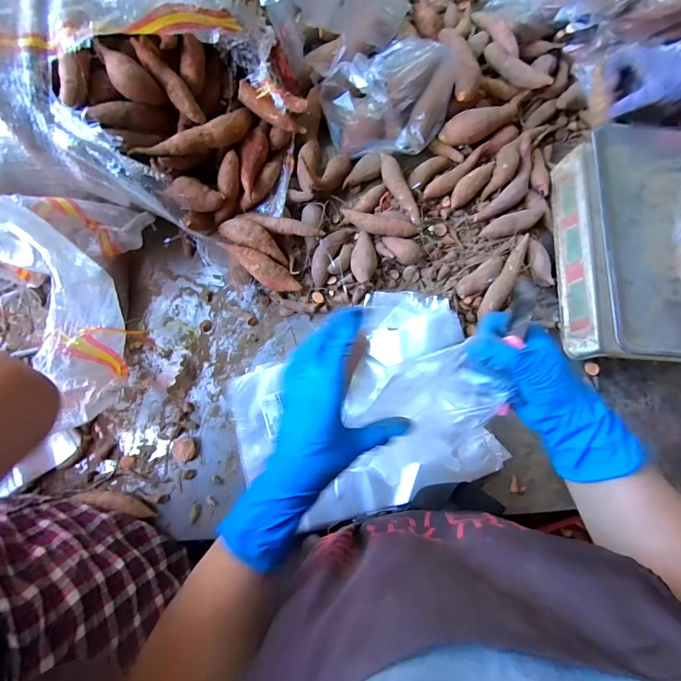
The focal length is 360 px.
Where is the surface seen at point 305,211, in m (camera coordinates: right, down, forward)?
(-0.055, -0.203, 0.575)

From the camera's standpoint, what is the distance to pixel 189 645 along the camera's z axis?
0.266m

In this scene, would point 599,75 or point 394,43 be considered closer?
point 599,75

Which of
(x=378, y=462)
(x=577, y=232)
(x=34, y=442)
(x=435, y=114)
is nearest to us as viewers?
(x=34, y=442)

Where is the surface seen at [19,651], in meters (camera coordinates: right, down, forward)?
(-0.250, 0.243, 0.284)

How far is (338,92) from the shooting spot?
0.554 meters

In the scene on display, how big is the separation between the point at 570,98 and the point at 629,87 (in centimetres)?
8.8

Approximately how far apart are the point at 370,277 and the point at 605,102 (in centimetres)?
43.1

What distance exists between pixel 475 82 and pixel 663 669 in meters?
0.693

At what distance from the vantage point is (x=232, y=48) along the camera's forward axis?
0.481m

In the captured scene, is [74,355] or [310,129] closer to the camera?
[74,355]

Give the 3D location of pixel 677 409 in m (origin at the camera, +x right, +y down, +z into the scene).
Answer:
(0.487, 0.099, 0.526)

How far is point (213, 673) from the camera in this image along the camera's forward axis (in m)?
0.264

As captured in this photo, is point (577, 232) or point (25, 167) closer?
point (25, 167)

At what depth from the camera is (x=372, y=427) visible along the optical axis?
0.963 ft

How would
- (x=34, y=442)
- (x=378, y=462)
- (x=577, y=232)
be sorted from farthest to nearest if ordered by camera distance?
(x=577, y=232) > (x=378, y=462) > (x=34, y=442)

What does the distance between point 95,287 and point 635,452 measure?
574 millimetres

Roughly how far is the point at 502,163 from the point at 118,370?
65.0cm

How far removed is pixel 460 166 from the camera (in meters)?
0.604

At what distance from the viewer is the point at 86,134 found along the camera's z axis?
42.6 centimetres

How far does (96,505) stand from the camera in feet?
1.549

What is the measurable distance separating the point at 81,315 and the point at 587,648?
52.7 cm

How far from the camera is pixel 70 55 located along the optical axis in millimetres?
425
